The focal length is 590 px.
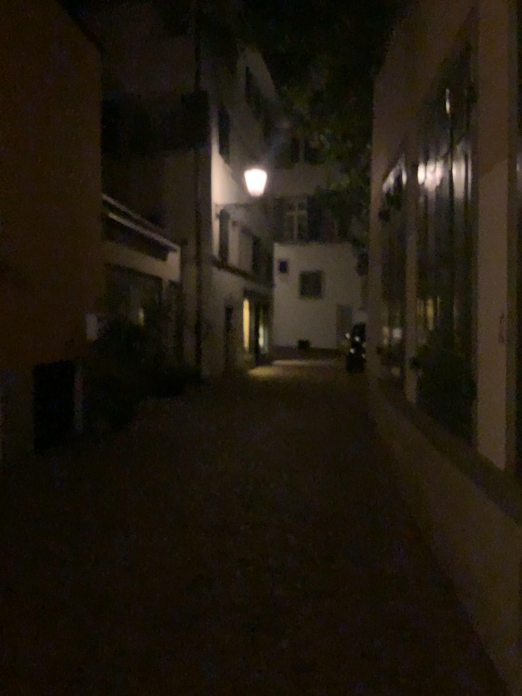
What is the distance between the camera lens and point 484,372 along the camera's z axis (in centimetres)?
283

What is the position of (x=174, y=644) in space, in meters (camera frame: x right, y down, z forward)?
(-0.41, 1.44, 2.79)

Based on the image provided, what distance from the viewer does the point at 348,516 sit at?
451 centimetres

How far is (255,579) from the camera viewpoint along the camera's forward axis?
3.46 m

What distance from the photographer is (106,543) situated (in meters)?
3.97

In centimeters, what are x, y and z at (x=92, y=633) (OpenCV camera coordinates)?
(-82, 144, 289)

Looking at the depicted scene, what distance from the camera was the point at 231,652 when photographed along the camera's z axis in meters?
2.71

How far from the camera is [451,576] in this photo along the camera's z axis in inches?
130

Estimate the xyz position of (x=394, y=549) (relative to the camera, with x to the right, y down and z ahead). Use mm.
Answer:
(875, 1361, 3838)

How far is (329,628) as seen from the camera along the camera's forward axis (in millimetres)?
2898

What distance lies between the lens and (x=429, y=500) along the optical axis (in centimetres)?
403

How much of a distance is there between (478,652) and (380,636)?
44cm

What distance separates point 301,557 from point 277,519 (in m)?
0.72

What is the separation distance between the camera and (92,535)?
410 cm

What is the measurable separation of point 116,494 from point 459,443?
118 inches
